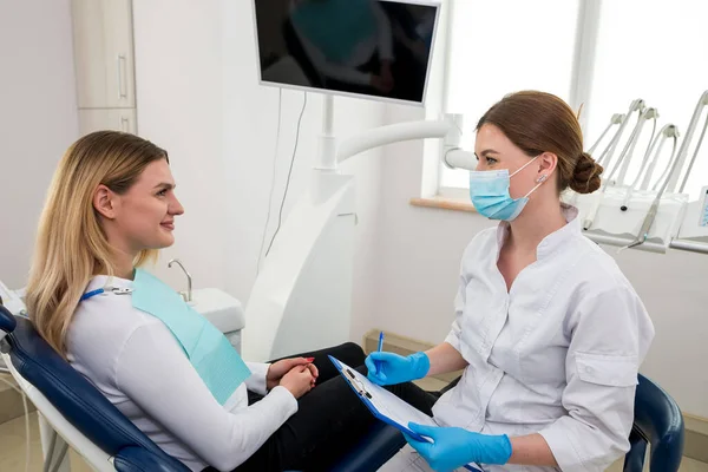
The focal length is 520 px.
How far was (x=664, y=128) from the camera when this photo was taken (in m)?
1.35

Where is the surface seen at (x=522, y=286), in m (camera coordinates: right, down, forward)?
(0.33, 0.10, 1.04)

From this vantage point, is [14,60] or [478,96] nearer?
[14,60]

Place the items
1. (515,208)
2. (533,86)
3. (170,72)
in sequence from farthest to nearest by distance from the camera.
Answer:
(533,86) → (170,72) → (515,208)

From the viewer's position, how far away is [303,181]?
2.38 meters

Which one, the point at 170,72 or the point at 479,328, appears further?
the point at 170,72

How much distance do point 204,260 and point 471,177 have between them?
4.43ft

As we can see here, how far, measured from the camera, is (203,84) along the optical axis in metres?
1.98

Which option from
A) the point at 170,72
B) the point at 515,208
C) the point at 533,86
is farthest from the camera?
the point at 533,86

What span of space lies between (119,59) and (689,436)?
2784 millimetres

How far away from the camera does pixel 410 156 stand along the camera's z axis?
2721 millimetres

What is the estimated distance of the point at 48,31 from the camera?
7.42 ft

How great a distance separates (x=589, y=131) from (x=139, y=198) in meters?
2.11

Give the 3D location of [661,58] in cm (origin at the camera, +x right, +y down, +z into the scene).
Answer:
(130, -75, 222)

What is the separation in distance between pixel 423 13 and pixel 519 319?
35.2 inches

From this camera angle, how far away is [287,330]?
170cm

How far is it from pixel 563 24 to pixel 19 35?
237cm

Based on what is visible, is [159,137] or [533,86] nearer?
[159,137]

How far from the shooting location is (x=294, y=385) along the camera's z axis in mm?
1219

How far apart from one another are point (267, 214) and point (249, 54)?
0.64 metres

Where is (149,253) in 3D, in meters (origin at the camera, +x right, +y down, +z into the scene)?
(-0.50, 0.04, 1.28)

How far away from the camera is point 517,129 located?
3.41 ft

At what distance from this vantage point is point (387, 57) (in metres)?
1.54
